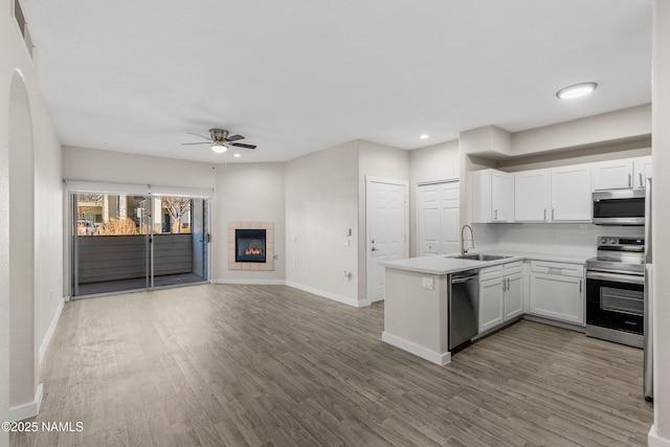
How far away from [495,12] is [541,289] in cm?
357

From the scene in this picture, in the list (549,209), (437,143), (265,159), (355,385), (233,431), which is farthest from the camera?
(265,159)

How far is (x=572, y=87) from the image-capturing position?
3.21 metres

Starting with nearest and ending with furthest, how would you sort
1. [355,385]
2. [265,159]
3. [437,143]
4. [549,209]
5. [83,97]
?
[355,385] < [83,97] < [549,209] < [437,143] < [265,159]

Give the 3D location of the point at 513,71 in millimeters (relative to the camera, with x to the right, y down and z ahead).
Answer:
(1666, -1417, 2922)

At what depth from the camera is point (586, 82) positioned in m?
3.12

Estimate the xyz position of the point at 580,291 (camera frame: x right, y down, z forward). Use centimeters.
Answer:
(303, 84, 387)

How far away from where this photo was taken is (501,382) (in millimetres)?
2729

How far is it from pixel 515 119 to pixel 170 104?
442 cm

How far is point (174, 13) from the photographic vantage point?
2.08 m

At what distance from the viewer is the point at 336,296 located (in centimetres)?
561

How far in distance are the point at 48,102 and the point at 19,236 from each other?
7.15ft

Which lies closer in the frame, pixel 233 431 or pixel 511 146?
pixel 233 431

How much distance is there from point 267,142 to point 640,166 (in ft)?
16.9

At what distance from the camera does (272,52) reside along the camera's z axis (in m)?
2.57

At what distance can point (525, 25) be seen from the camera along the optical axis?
2.23 meters

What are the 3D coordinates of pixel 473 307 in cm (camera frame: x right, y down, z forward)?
(156, 94, 351)

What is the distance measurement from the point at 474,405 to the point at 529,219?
3234 mm

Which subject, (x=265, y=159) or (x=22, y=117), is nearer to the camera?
(x=22, y=117)

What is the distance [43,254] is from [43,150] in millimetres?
1149

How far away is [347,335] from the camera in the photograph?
3883 millimetres

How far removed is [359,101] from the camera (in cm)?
362

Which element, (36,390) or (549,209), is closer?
(36,390)
